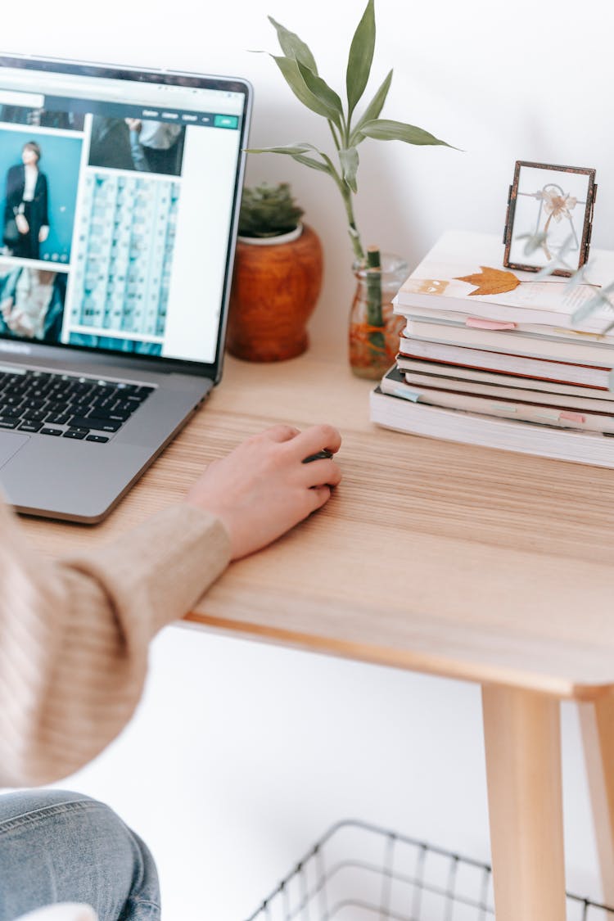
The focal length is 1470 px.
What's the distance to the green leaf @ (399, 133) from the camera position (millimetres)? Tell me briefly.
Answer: In camera coordinates, the green leaf @ (399, 133) has a depth of 1381 millimetres.
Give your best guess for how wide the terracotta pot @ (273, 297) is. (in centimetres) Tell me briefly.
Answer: Side to side, the width of the terracotta pot @ (273, 297) is about 9 centimetres.
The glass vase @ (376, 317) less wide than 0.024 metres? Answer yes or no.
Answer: No.
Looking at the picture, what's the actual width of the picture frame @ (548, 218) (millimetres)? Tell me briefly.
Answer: The span of the picture frame @ (548, 218) from edge to edge is 80 millimetres.
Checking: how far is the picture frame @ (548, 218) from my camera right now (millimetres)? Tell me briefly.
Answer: The picture frame @ (548, 218) is at a depth of 1378 millimetres.
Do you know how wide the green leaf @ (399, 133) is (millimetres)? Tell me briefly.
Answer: From the image, the width of the green leaf @ (399, 133) is estimated at 17 millimetres.
